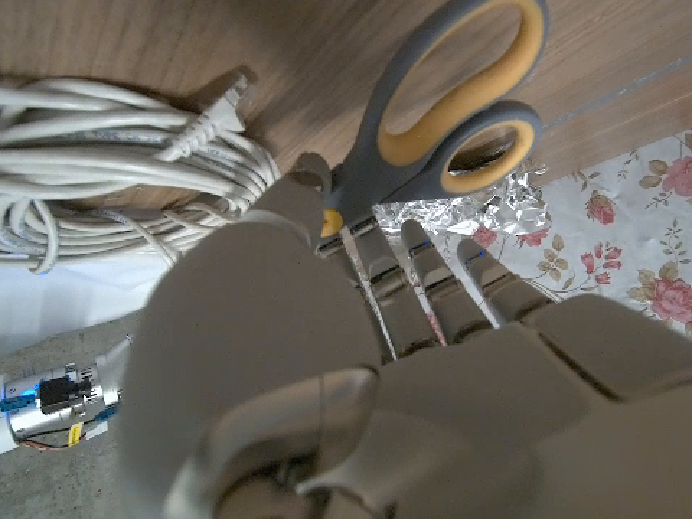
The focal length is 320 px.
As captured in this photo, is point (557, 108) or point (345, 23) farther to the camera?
point (557, 108)

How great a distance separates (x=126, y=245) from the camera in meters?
0.256

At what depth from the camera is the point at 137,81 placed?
0.144m

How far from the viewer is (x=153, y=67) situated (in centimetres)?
13.8

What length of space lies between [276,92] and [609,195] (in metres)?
0.519

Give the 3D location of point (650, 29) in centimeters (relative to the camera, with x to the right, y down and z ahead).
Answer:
(18.1, -12.5, 17.6)

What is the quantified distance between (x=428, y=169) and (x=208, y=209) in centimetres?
18.4

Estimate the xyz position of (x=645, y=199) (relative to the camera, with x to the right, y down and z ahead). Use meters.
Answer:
(0.428, -0.079, 0.422)

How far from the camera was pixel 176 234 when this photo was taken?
0.264 metres

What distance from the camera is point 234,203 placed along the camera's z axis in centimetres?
22.6

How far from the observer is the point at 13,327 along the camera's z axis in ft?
1.263

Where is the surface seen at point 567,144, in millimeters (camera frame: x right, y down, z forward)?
(250, -119, 342)

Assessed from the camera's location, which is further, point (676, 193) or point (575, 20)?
point (676, 193)

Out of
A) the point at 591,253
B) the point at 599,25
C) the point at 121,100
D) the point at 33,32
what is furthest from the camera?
the point at 591,253

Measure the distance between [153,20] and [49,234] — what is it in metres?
0.149

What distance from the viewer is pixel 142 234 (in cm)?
25.6

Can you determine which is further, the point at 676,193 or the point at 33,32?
the point at 676,193

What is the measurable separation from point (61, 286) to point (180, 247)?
7.19 inches

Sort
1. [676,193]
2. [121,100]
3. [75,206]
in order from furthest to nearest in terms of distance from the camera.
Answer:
[676,193] > [75,206] > [121,100]

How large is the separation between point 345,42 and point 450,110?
0.059 meters

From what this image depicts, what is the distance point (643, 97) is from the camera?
26.4cm

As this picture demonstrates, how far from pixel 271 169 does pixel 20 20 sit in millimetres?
105

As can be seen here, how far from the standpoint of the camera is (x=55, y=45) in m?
0.122
